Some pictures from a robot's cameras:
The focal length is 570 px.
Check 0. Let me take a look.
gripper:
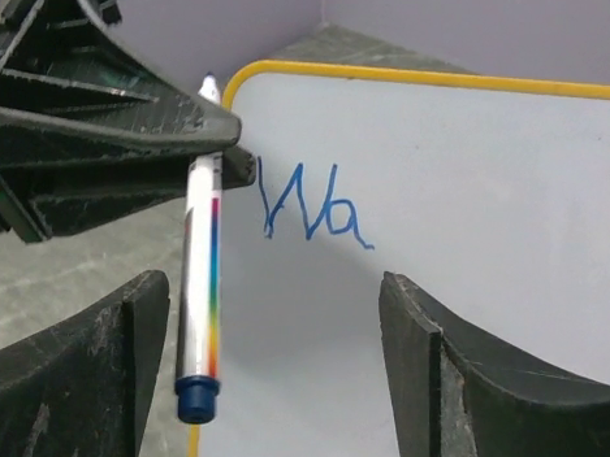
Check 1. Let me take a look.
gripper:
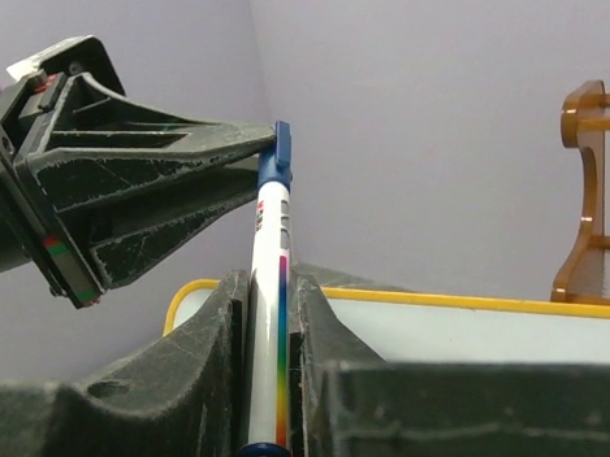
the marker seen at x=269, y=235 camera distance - 16 cm
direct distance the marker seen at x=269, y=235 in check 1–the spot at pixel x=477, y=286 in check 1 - 65 cm
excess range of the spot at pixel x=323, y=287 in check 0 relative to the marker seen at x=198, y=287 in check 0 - 16 cm
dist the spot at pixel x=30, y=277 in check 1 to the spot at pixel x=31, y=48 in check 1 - 29 cm
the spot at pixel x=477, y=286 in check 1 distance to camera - 76 cm
